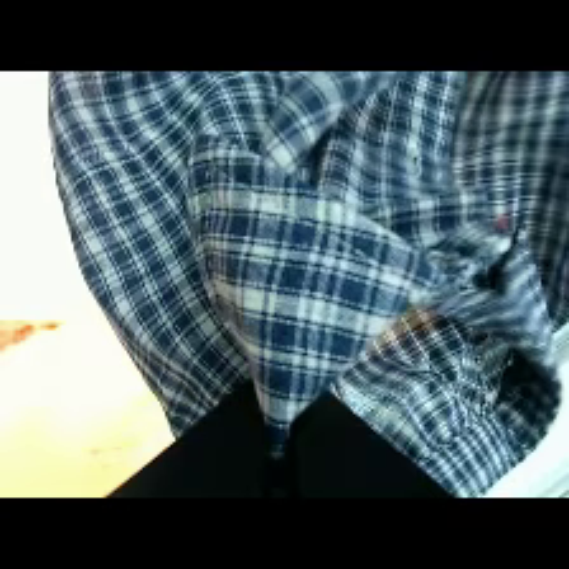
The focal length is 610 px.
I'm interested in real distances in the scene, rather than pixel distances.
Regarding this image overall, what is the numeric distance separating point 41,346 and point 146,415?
0.192 ft

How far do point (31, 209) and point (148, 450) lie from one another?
4.97 inches

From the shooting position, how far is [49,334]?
27.6cm

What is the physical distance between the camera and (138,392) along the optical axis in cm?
29.2

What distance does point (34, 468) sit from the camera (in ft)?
0.93

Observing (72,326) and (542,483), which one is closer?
(72,326)

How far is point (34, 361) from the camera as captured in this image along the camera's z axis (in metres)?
0.28

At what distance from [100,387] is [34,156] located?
10.8cm

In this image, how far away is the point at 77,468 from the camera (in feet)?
0.95

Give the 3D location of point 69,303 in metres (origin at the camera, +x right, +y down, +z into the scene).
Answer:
(-0.088, 0.004, 0.275)

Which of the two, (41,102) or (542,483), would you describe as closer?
(41,102)

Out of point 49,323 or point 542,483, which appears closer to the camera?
point 49,323

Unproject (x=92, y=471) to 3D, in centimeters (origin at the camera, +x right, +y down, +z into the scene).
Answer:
(-8.3, 8.5, 29.2)

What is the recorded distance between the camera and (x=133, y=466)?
0.30 m

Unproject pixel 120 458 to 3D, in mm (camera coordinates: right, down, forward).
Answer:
(-70, 79, 294)

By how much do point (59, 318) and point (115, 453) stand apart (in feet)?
0.23

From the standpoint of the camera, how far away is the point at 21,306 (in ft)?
0.88

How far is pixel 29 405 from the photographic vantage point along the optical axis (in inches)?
11.01

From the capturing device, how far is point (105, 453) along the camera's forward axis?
292 millimetres

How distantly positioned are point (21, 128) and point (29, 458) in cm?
14.9

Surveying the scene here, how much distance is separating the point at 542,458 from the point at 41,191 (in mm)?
331
